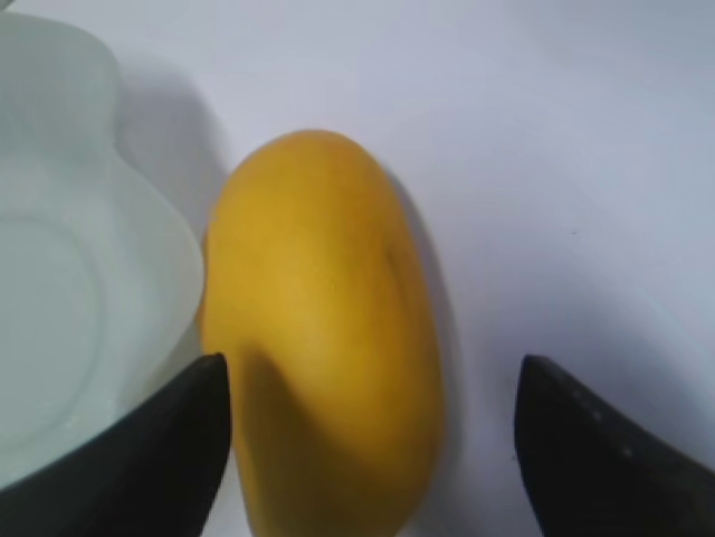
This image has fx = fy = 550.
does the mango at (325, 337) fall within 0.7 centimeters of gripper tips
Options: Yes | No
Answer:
No
